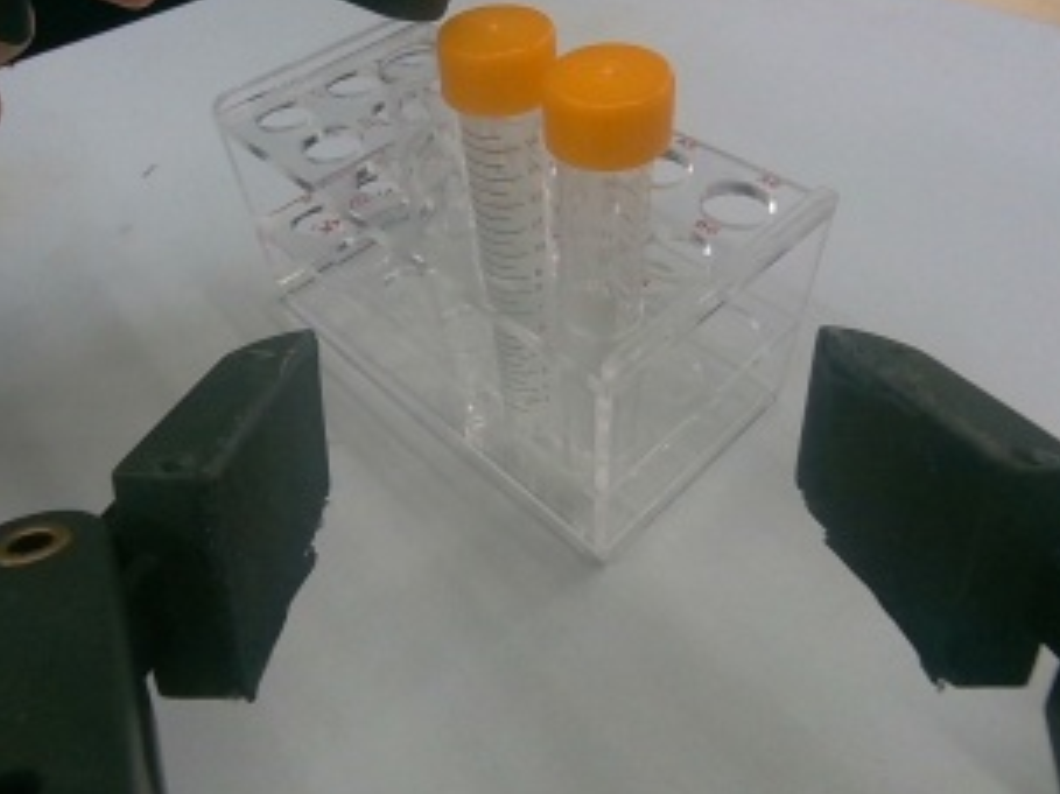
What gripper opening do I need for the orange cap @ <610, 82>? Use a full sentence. The orange cap @ <610, 82> is roughly 0.8 in across.
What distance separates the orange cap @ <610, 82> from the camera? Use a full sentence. The orange cap @ <610, 82> lies at roughly 4.6 in from the camera.
